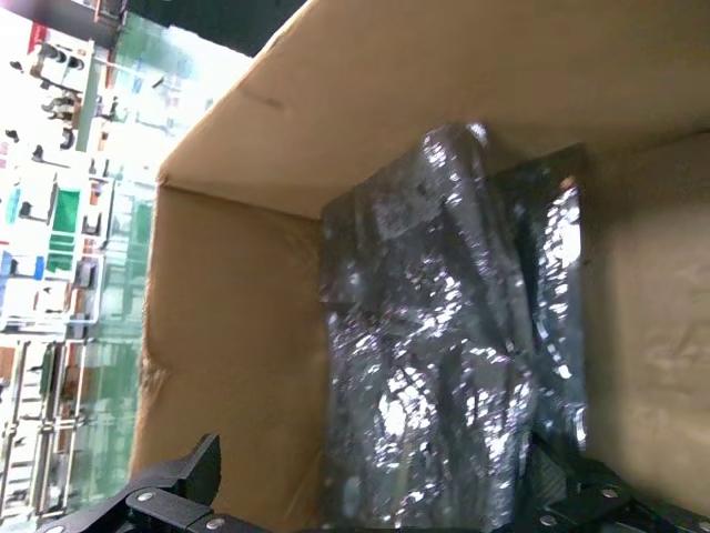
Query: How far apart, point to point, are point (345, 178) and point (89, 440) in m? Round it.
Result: approximately 6.14 m
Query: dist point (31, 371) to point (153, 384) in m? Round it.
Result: approximately 6.52 m
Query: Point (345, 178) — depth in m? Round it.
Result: approximately 0.24 m
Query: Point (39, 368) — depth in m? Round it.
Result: approximately 5.38 m
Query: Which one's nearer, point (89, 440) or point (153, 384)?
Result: point (153, 384)
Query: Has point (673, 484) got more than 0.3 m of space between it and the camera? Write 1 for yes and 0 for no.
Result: 0
